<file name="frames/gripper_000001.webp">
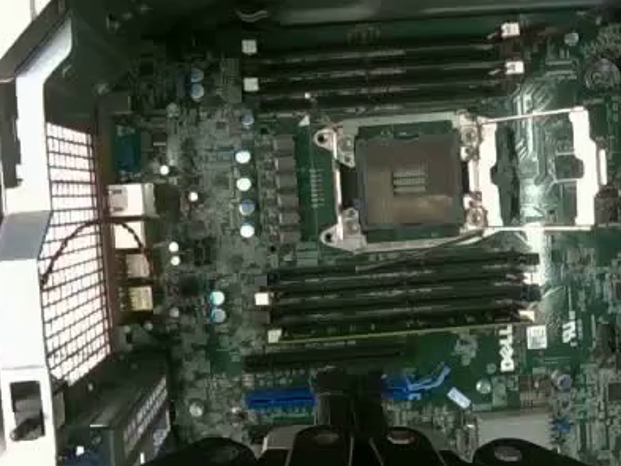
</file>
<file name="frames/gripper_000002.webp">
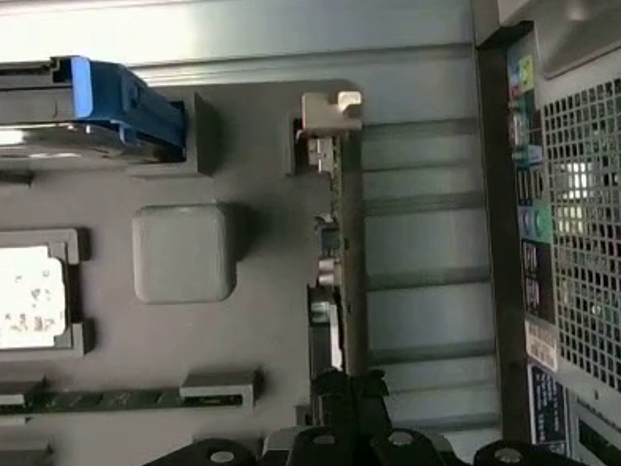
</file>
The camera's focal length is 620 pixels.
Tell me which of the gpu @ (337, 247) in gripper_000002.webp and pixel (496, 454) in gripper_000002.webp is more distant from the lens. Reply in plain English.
The gpu @ (337, 247) in gripper_000002.webp, I'd say.
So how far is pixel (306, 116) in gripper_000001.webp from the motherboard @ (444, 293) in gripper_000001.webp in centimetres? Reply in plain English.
My estimate is 12.7 cm.
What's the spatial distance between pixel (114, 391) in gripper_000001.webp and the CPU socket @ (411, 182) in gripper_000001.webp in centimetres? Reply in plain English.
That's roughly 18.8 cm.
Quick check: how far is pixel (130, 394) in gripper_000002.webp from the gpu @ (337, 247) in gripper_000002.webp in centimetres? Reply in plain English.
That's roughly 14.5 cm.
